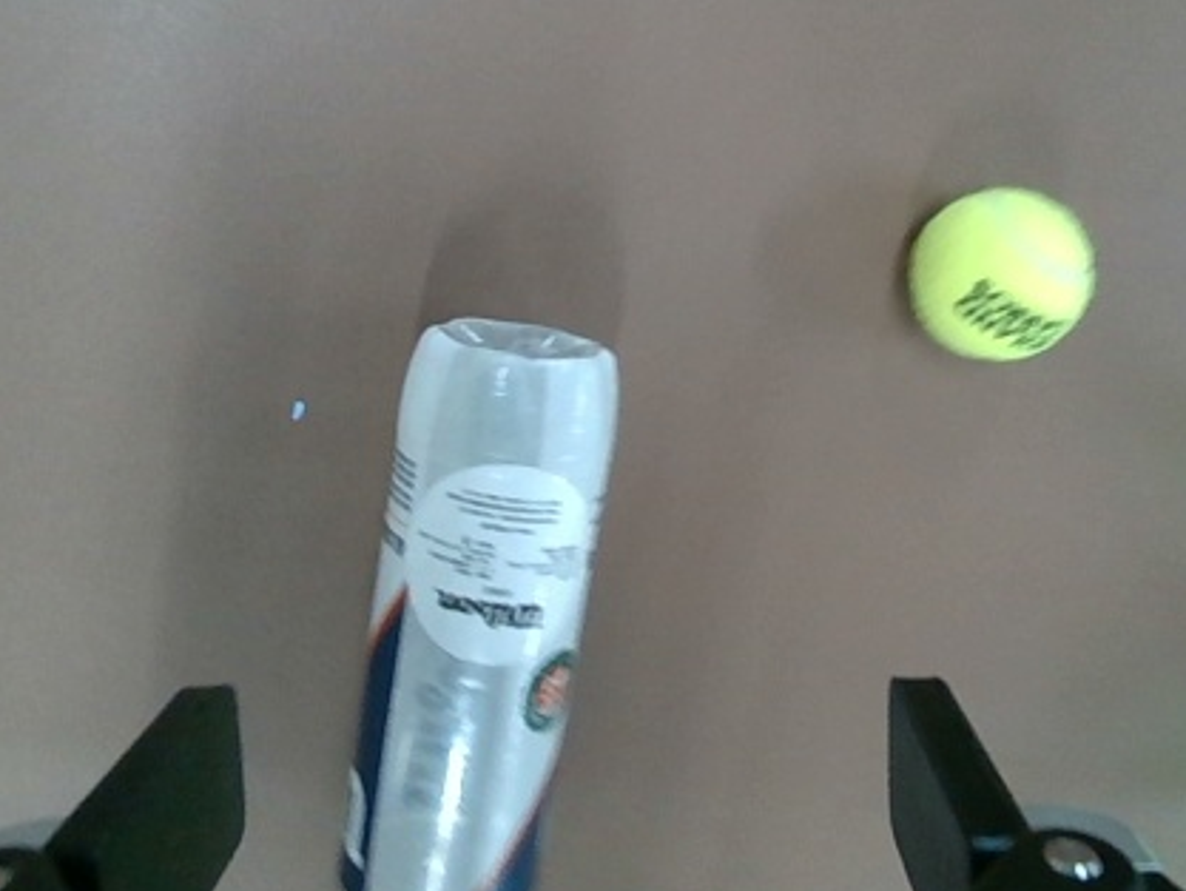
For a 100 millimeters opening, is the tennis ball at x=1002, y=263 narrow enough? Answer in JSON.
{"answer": true}
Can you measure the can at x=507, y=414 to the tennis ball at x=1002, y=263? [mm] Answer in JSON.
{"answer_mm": 194}
